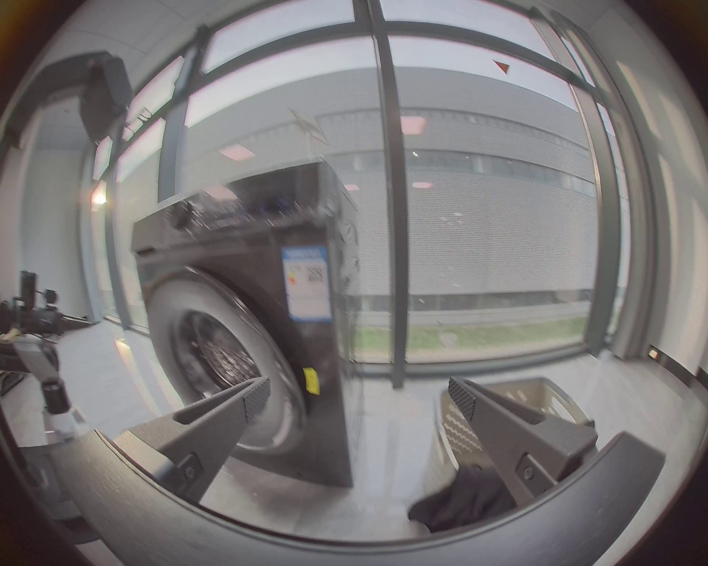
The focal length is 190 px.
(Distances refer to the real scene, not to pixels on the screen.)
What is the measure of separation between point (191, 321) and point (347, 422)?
424 millimetres

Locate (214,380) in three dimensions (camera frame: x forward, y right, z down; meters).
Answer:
(0.442, -0.405, 0.281)

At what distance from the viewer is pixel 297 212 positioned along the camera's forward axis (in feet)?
0.80

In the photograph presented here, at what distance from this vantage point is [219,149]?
872 mm

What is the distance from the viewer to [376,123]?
76.7cm

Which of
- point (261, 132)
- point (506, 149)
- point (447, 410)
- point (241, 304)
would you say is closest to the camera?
point (241, 304)

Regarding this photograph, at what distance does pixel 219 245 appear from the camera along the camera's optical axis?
0.908 feet

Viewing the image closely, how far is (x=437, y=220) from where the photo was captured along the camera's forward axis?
0.85 meters

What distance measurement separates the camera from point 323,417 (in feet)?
1.10

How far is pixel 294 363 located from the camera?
1.027 feet

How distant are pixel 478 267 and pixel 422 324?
1.355 ft

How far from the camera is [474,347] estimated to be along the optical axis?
0.95 meters

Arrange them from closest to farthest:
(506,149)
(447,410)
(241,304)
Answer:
(241,304) → (447,410) → (506,149)

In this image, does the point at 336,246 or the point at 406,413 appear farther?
the point at 406,413

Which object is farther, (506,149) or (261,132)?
(261,132)

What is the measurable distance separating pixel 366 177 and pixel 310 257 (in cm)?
74.1

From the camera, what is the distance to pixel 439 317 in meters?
0.95

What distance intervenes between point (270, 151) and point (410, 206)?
0.79 metres

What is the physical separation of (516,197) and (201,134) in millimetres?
1939

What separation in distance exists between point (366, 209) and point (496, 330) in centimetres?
97.3

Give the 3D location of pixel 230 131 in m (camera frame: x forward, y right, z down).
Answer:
(0.838, -0.746, -0.918)

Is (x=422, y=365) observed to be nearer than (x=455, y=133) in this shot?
No

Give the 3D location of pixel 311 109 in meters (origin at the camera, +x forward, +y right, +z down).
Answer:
(0.769, -0.221, -0.904)
